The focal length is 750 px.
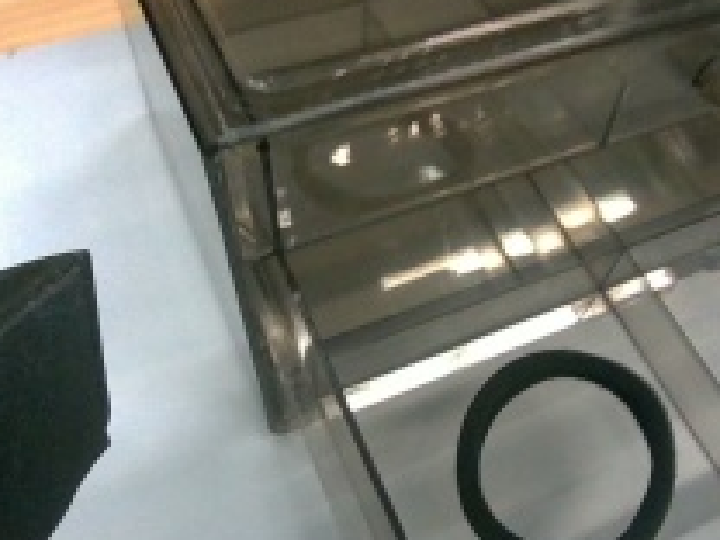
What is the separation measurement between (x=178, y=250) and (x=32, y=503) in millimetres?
157

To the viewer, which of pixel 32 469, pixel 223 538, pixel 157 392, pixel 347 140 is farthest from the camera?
pixel 157 392

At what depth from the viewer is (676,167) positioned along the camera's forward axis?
17.9 centimetres

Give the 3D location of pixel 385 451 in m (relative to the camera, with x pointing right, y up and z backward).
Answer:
(0.007, -0.046, -0.193)

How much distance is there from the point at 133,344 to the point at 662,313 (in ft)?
0.50

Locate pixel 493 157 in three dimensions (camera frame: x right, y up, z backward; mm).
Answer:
(26, 22, -144)

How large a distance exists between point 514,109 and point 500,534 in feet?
0.27

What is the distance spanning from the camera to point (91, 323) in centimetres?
8.7

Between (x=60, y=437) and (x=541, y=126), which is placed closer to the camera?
(x=60, y=437)

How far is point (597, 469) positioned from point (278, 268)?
0.341 feet

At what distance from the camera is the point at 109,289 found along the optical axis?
22.3cm

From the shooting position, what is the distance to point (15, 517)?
75 millimetres

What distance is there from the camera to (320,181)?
0.13 meters

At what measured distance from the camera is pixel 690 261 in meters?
0.23

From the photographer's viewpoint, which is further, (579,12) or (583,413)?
(583,413)

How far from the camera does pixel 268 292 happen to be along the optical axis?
0.14 meters

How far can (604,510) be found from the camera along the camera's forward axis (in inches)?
7.26
